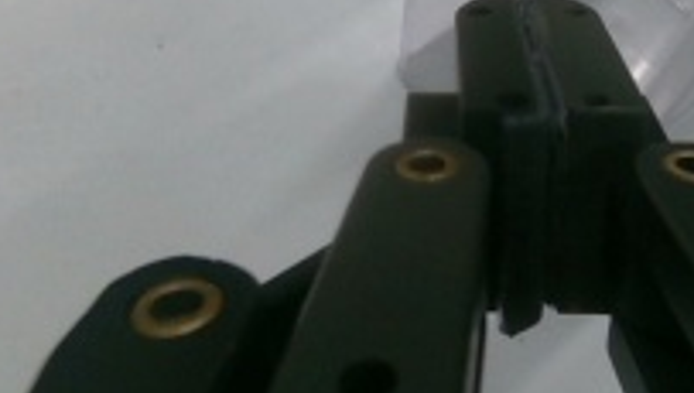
> What is the true 3D distance from pixel x=63, y=111 to pixel x=282, y=206? Tell me briefly.
I'd say 58 mm.
> What is the distance between the camera and pixel x=634, y=312? Tell me briefly.
Maybe 84 mm.
> Pixel x=63, y=111 or pixel x=524, y=377, farther from camera? Tell me briefly.
It's pixel x=63, y=111.
> How far away does pixel x=377, y=138 sit from the point where this was shot? Tell me briefly.
It's about 186 mm away.
> Quick one: depth of pixel x=254, y=49? Tell me briefly.
Estimated at 197 mm.
> What's the depth of pixel x=282, y=206 in this frame? Tell me briefly.
Somewhere near 179 mm.
> What's the distance from my viewpoint to pixel x=329, y=76? Tell me briefly.
I'd estimate 194 mm.
